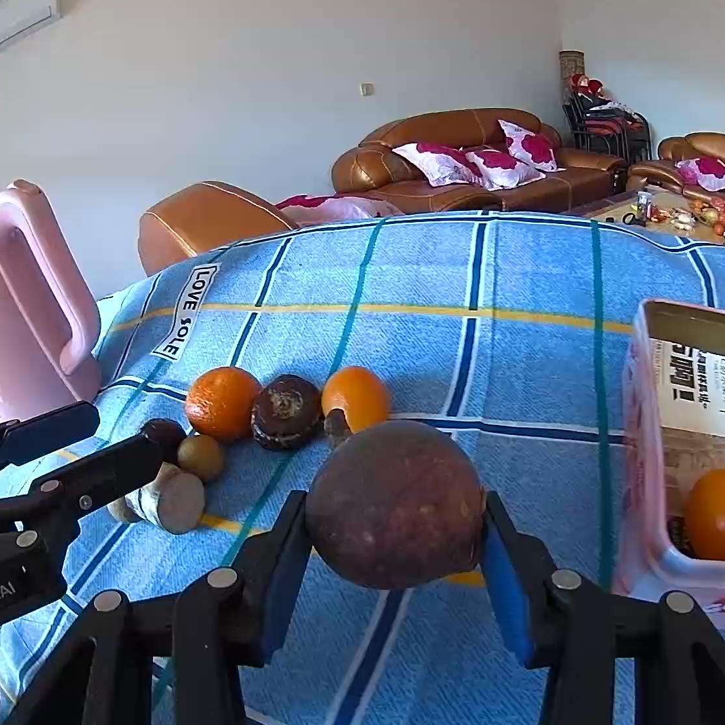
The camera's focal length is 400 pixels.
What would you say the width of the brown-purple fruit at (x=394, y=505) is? 48 mm wide.
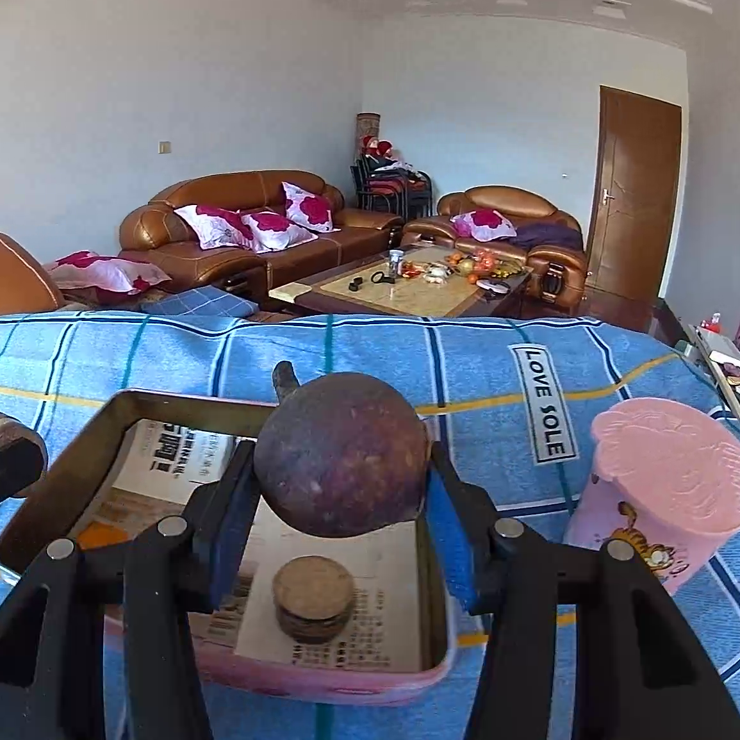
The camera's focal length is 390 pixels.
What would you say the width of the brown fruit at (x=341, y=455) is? 47 mm wide.
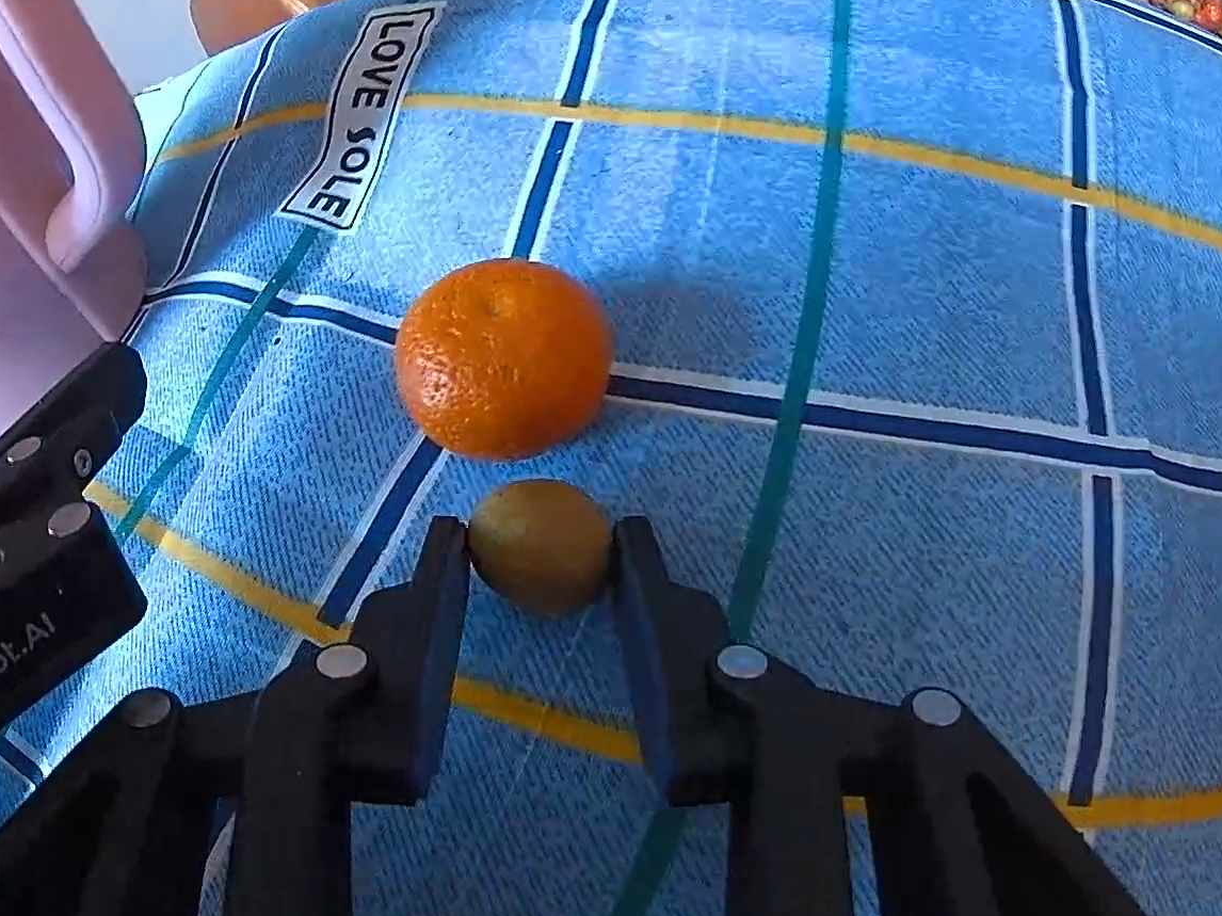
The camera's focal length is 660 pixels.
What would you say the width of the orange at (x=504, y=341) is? 46 mm wide.
